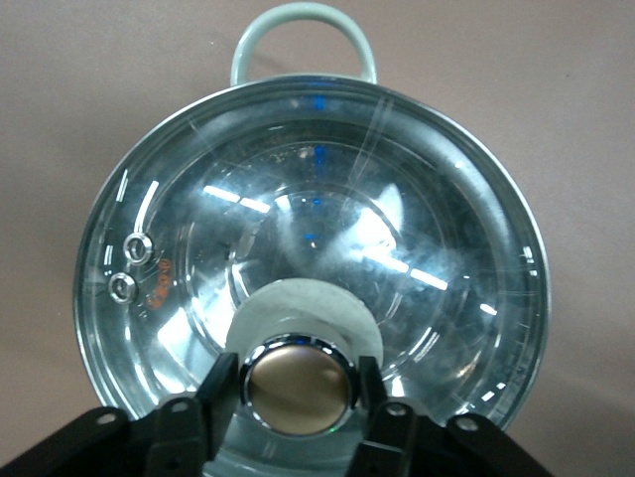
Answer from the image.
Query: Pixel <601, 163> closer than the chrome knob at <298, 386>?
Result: No.
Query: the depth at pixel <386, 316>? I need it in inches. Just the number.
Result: 8.2
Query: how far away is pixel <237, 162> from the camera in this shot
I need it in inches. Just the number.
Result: 7.6
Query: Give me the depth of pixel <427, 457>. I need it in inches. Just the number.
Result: 4.1
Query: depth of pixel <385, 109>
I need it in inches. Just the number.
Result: 6.8
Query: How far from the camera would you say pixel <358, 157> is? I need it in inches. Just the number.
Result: 7.5
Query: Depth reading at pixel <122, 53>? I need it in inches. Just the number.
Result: 11.6
